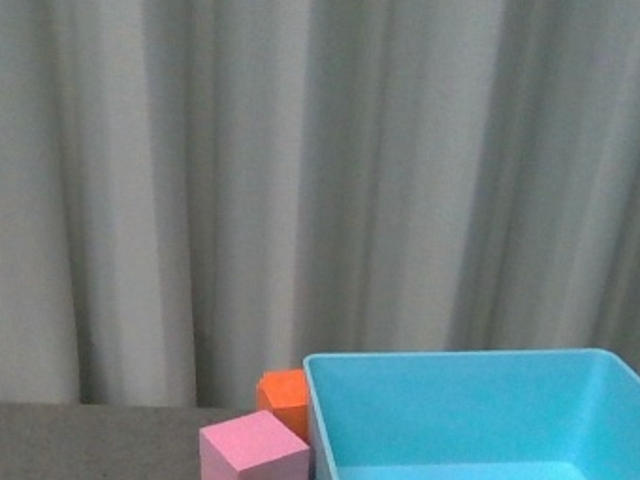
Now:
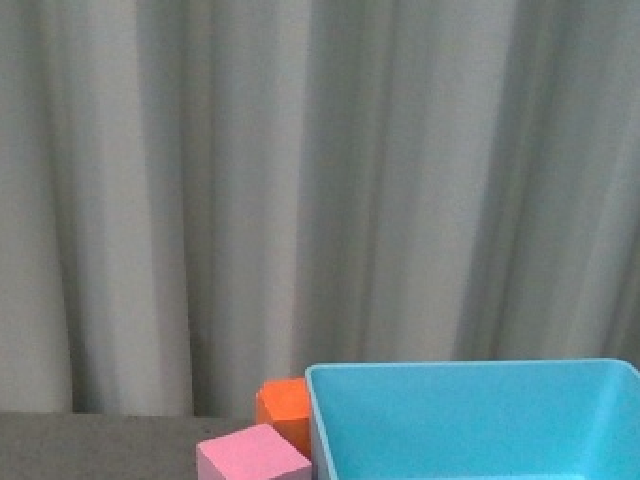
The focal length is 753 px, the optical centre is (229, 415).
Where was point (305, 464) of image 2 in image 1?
[304, 447]
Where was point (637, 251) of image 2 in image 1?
[623, 247]
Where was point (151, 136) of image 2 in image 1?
[157, 136]
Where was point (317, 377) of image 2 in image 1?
[315, 366]
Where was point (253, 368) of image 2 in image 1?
[254, 360]
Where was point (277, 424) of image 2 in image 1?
[277, 411]
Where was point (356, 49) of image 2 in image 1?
[353, 54]
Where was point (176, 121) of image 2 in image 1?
[180, 122]
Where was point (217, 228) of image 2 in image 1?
[220, 225]
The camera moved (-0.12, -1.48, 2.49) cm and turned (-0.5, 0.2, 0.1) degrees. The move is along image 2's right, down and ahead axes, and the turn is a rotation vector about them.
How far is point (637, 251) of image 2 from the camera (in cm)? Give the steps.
Match in image 1: (623, 247)
Lens distortion: small
Without the rotation = (623, 247) rotated by (0.5, -0.2, -0.1) degrees = (620, 240)
Parallax in x = 620 - 637 = -17 px
Pixels from centre = 620 - 229 = 391 px
Depth = (focal length * move right - pixels from centre * move ahead) / parallax = (753 * (-0.12) - 391 * 2.49) / (-17) = (-90.36 - 973.59) / (-17) = -1063.95 / (-17) = 62.6 cm
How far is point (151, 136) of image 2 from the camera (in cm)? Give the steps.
Match in image 1: (157, 136)
Lens distortion: small
Without the rotation = (157, 136) rotated by (0.5, -0.2, -0.1) degrees = (154, 129)
Parallax in y = 129 - 136 = -7 px, too small to triangulate
Depth by eye: about 56.2 cm
